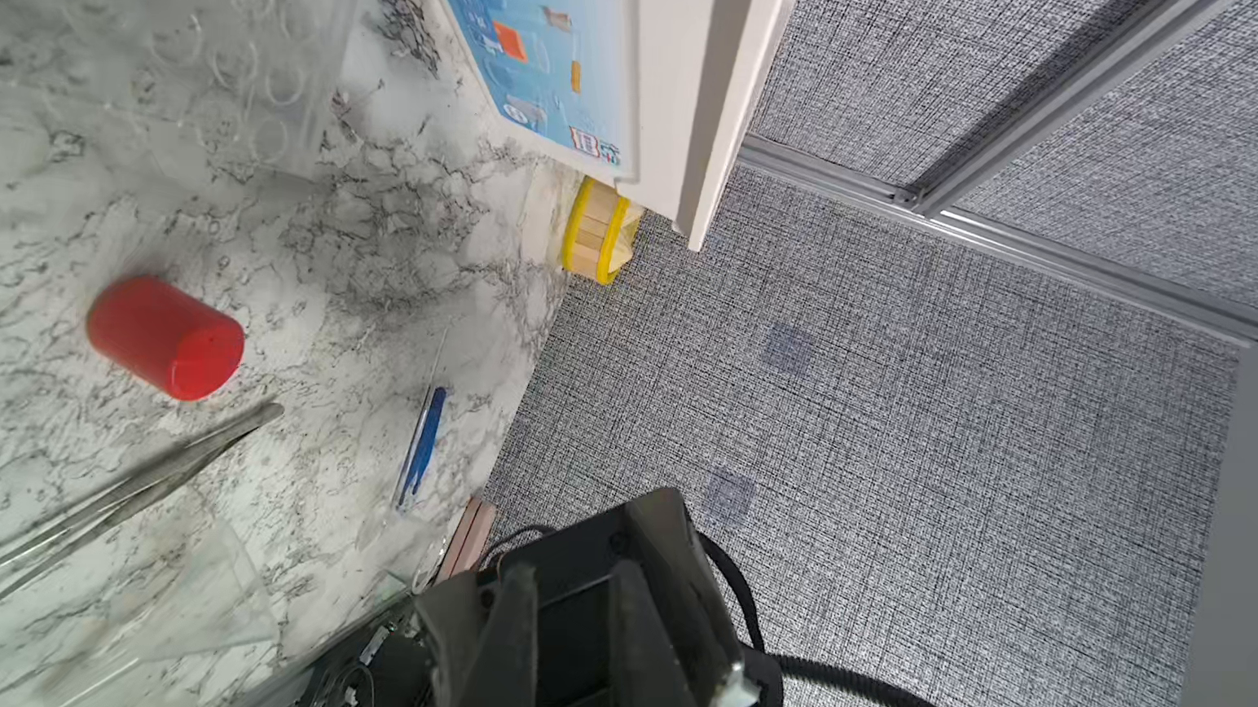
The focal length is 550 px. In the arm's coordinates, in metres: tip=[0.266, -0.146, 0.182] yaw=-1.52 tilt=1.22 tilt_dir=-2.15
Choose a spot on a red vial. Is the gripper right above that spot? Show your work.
Red vial: at (154, 329)
Spot straight below the gripper: (527, 585)
Gap right in the image ≈ 0.014 m, after correcting for the viewing angle (in raw pixels, the point is left of the landing spot)
Gap up in the image ≈ -0.054 m, after correcting for the viewing angle (in raw pixels, the point is above the landing spot)
Image right, in the arm's axes = (cos(yaw), sin(yaw)) = (cos(-1.52), sin(-1.52)) = (0.051, -0.999)
Image up, in the arm's axes = (-sin(yaw), cos(yaw)) = (0.999, 0.051)
Move = gap right × image right + gap up × image up = 0.014 × (0.051, -0.999) + (-0.054) × (0.999, 0.051) = (-0.053, -0.017) m
Target = tip + move = (0.266, -0.146) + (-0.053, -0.017) = (0.213, -0.163) m
Length of the move = √((-0.053)² + (-0.017)²) = 0.056 m
Lined up (within 0.02 m)? 0.056 ≥ 0.02, so no
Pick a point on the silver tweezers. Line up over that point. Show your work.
Silver tweezers: at (164, 475)
Spot straight below the gripper: (527, 585)
Gap right in the image ≈ -0.023 m
Gap up in the image ≈ -0.126 m, after correcting for the viewing angle (in raw pixels, the point is above the landing spot)
Image right, in the arm's axes = (cos(yaw), sin(yaw)) = (cos(-1.52), sin(-1.52)) = (0.051, -0.999)
Image up, in the arm's axes = (-sin(yaw), cos(yaw)) = (0.999, 0.051)
Move = gap right × image right + gap up × image up = -0.023 × (0.051, -0.999) + (-0.126) × (0.999, 0.051) = (-0.127, 0.017) m
Target = tip + move = (0.266, -0.146) + (-0.127, 0.017) = (0.139, -0.129) m
Length of the move = √((-0.127)² + 0.017²) = 0.128 m
Lined up already (within 0.02 m)? 0.128 ≥ 0.02, so no
